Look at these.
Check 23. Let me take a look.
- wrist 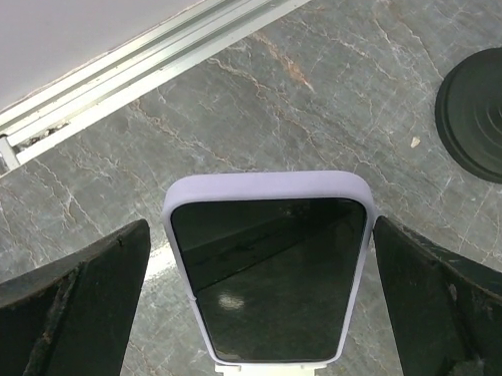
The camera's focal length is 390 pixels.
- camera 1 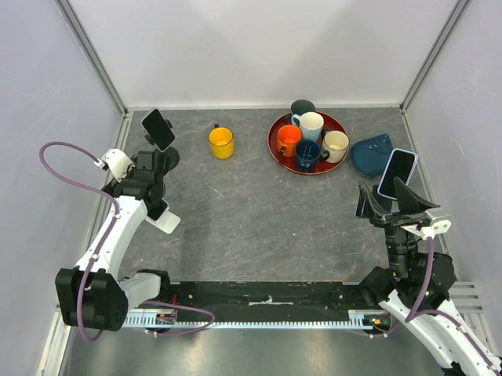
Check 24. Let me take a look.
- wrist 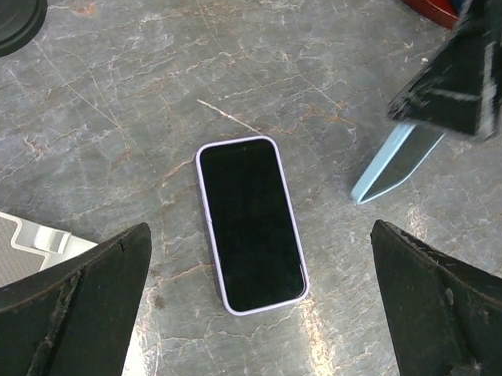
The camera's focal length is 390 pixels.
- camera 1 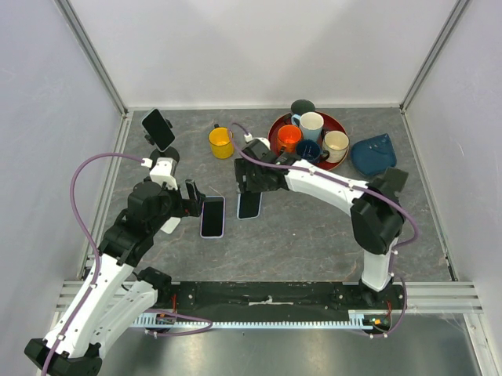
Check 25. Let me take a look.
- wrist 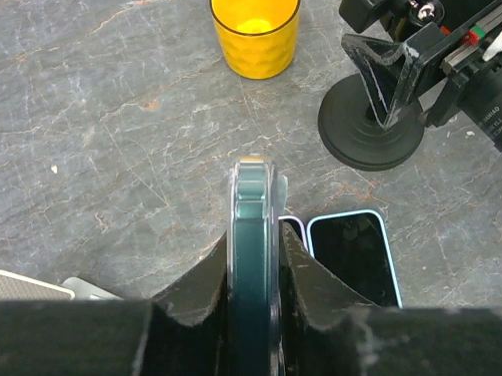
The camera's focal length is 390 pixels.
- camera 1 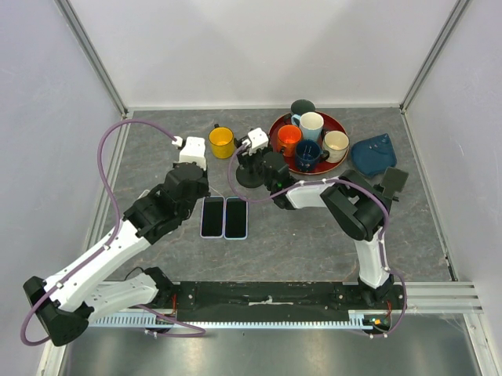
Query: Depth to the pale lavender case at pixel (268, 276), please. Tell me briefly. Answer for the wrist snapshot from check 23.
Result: It's 161mm away.
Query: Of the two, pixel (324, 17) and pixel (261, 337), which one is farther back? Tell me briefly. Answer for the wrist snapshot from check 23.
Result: I think pixel (324, 17).
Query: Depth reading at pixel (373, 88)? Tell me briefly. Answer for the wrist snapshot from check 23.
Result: It's roughly 318mm from the lens.
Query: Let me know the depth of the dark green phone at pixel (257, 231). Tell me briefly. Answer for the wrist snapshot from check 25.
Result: 90mm.
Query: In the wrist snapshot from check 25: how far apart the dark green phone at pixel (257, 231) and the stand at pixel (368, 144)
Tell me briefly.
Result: Estimated: 331mm.
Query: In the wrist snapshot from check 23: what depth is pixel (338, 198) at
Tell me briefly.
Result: Depth: 128mm.
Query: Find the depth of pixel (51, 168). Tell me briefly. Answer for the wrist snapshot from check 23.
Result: Somewhere near 314mm.
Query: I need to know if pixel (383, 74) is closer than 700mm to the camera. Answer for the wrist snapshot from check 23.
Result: yes
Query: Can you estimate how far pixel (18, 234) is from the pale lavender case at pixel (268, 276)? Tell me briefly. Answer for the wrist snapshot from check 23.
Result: 238mm or so.
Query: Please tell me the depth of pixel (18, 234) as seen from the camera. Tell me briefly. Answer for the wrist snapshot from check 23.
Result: Its depth is about 308mm.
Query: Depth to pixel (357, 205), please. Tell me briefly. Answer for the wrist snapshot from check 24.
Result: Pixel (357, 205) sits about 373mm away.
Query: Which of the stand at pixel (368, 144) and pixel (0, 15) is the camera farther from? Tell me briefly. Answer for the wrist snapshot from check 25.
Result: Pixel (0, 15) is further away.
